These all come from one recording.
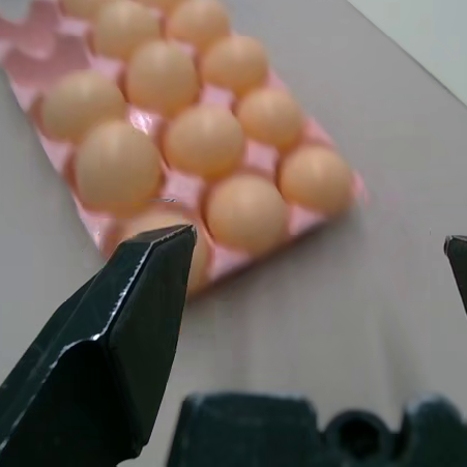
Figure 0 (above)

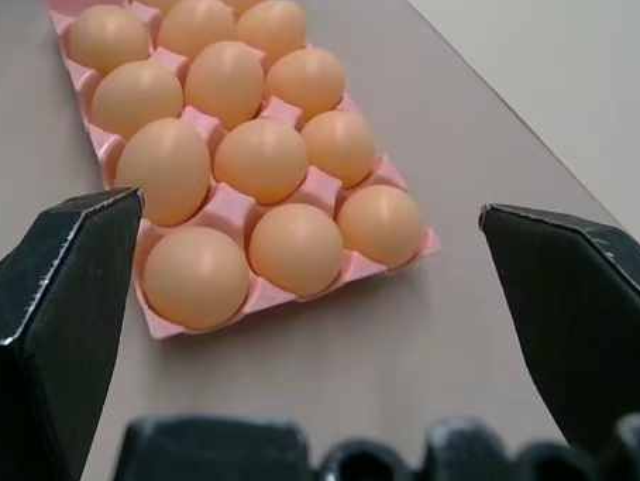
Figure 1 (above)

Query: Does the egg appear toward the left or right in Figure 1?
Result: Left
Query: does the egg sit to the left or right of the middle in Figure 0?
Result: Left
